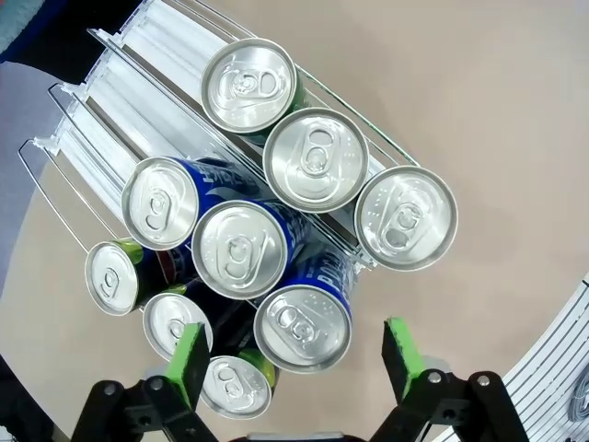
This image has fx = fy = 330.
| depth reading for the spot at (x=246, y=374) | 20 cm. |
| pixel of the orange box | Not in this picture. |
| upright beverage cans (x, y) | (x=303, y=328) |
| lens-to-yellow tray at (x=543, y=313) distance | Yellow tray not found. |
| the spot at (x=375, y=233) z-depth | 16 cm. |
